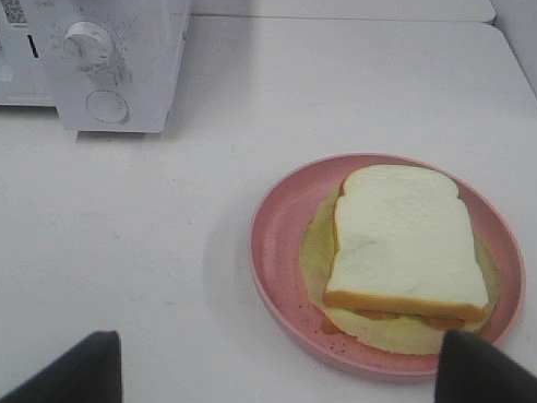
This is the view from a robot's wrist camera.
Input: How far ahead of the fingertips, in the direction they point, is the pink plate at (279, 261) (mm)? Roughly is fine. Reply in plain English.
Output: Along the tool axis, the pink plate at (279, 261) sits beyond the tool tip by 295 mm.
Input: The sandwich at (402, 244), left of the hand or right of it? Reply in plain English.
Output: In the photo, the sandwich at (402, 244) is found to the right of the gripper.
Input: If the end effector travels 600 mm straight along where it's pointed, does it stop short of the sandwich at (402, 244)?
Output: No.
